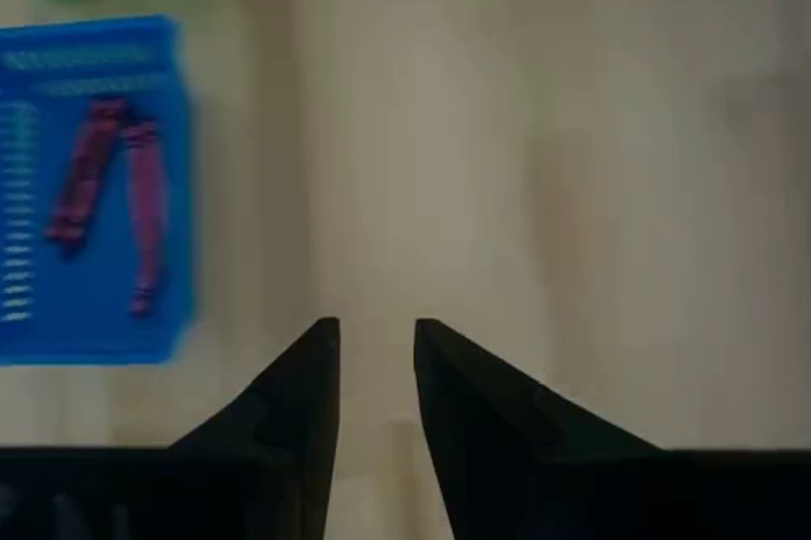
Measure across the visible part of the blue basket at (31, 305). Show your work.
Actual span ≈ 14.9 cm
Edges: (62, 25), (62, 362)
Span in the image = 362 − 25 = 337 px
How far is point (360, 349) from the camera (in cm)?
26.5
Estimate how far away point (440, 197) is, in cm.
26.7
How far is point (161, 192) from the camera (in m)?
0.277
